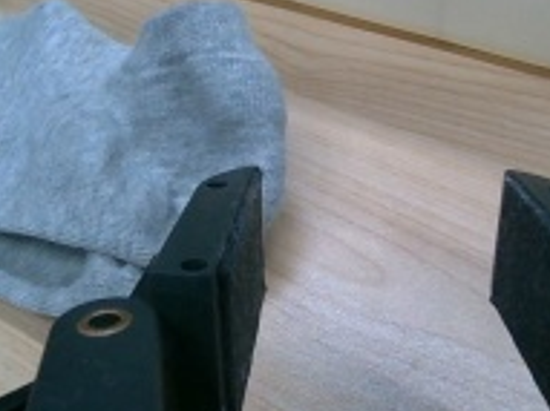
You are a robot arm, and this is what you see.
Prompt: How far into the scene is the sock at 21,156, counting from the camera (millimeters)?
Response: 160 mm.

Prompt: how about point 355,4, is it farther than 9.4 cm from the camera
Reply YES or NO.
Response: YES.

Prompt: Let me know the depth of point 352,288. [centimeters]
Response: 14.2 cm.

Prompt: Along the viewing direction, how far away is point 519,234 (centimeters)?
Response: 9.0 cm.

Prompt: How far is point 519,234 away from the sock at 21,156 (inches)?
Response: 4.8 in.

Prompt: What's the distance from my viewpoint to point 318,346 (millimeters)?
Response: 134 mm.

